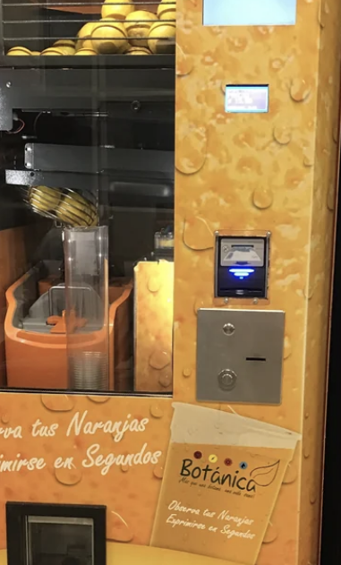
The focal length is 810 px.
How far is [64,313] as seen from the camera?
1.97 meters

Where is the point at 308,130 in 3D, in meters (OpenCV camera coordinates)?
(0.28, -0.31, 1.69)

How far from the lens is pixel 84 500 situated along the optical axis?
1.82 metres

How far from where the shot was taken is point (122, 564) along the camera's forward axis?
1824 mm

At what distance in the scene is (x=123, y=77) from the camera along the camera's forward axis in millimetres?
1812

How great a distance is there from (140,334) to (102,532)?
468 mm

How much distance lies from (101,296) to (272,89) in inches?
24.2

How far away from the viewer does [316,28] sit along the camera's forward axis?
1.67 meters

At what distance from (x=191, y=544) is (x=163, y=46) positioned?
110 centimetres

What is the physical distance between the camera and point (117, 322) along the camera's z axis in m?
1.92

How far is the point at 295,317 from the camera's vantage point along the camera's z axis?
68.1 inches

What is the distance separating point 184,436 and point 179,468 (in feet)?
0.25

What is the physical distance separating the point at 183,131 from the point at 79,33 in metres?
0.37

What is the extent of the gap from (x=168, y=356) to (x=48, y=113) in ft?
2.07

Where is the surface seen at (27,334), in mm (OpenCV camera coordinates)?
(-339, 123, 1913)

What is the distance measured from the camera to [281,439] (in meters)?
1.76

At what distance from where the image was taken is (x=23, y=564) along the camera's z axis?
6.11 feet

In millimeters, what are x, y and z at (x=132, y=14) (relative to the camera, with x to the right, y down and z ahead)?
(-84, -585, 1847)
